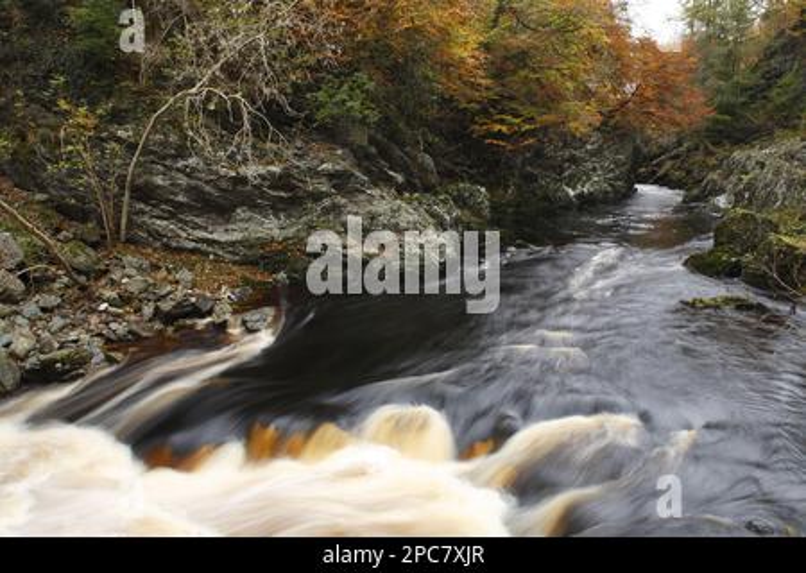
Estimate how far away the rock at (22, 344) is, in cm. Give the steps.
Edge pixels: (22, 330), (22, 358)
True span ≈ 32.3 cm
Span in pixels = 358 - 330 = 28 px
Focal length ≈ 660 px
Depth = focal length * true span / span in pixels = 660 * 32.3 / 28 = 761.4 cm
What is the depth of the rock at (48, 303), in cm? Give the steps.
Edge pixels: (35, 301), (61, 301)
True span ≈ 33.8 cm
Span in pixels = 61 - 35 = 26 px
Depth = focal length * true span / span in pixels = 660 * 33.8 / 26 = 858.0 cm
